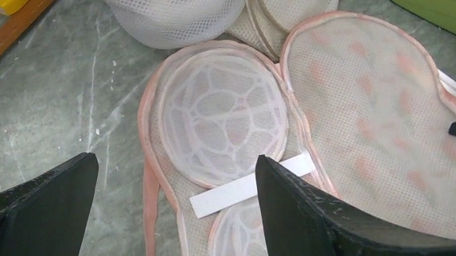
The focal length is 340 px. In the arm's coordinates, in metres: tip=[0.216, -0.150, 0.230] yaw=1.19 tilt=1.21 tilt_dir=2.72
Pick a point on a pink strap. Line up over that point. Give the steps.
Pink strap: at (152, 187)
Where the gripper would land: (157, 203)
Error right in the image: about -0.007 m
Error up in the image: about 0.017 m
Image right, in the arm's axes = (cos(yaw), sin(yaw)) = (cos(1.19), sin(1.19)) = (0.372, 0.928)
Image up, in the arm's axes = (-sin(yaw), cos(yaw)) = (-0.928, 0.372)
Move = error right * image right + error up * image up = -0.007 * (0.372, 0.928) + 0.017 * (-0.928, 0.372) = (-0.018, 0.000) m
Target = tip + move = (0.216, -0.150) + (-0.018, 0.000) = (0.198, -0.150) m
Distance to move = sqrt((-0.018)^2 + 0.000^2) = 0.018 m
Lined up before moving (within 0.02 m)? 0.018 < 0.02, so yes
